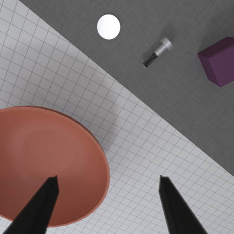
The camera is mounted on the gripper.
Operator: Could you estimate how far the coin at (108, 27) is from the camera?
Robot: approximately 220 mm
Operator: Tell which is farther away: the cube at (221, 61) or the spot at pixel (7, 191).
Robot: the spot at pixel (7, 191)
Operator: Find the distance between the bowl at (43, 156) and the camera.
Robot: approximately 285 mm
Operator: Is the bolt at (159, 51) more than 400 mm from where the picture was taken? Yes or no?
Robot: no
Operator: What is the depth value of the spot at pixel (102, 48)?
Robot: approximately 231 mm
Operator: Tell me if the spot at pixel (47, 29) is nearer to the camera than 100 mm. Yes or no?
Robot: no
